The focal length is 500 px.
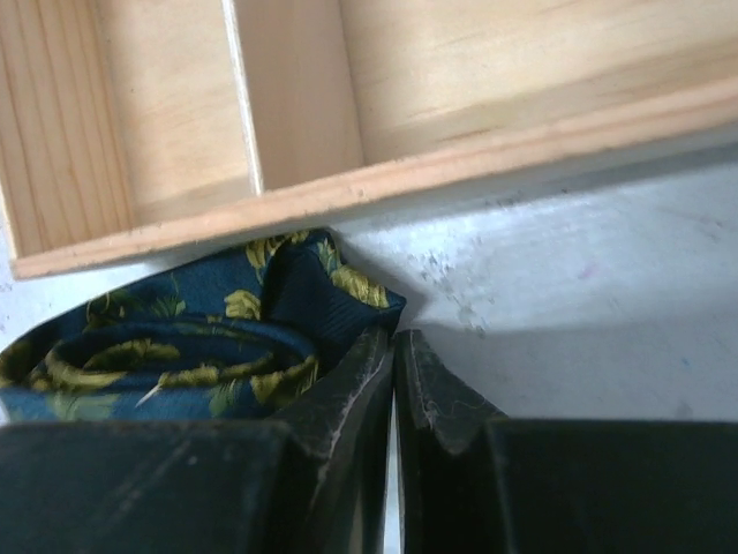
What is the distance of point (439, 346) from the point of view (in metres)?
0.150

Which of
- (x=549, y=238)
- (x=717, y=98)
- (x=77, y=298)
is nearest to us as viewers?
(x=717, y=98)

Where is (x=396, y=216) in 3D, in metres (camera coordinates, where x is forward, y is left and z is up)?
(0.152, -0.008, 0.018)

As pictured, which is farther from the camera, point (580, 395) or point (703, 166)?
point (580, 395)

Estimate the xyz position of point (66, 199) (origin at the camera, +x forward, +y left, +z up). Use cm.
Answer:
(18.3, 10.6, 2.8)

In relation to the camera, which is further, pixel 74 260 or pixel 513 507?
pixel 74 260

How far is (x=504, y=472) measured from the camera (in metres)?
0.036

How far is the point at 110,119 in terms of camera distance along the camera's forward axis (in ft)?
0.657

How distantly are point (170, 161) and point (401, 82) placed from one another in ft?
0.322

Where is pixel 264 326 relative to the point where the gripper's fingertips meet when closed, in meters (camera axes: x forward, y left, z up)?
(0.004, 0.039, 0.003)

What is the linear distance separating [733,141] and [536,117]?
44 millimetres

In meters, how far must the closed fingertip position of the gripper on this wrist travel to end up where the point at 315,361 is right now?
0.024

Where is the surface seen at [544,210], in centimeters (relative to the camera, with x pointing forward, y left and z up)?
(13.0, -4.7, 1.8)

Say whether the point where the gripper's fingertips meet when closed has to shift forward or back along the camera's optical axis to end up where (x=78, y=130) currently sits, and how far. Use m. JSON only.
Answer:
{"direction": "forward", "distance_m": 0.040}

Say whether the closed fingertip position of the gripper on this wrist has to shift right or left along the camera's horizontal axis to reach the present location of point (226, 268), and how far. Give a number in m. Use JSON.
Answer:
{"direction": "left", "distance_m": 0.054}

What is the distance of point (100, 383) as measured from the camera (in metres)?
0.126

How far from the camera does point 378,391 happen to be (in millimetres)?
111

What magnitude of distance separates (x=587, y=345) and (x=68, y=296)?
230 mm

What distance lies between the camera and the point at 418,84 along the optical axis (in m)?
0.140

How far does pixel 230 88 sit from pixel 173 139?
3.3 cm

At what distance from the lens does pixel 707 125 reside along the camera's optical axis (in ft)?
0.230

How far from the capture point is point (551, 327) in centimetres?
13.3

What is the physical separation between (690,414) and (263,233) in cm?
12.1

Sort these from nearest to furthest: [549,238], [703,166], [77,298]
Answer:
[703,166] → [549,238] → [77,298]

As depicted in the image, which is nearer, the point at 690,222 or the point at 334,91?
the point at 690,222

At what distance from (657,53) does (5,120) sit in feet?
0.638

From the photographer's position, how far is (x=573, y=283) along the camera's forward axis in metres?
0.128
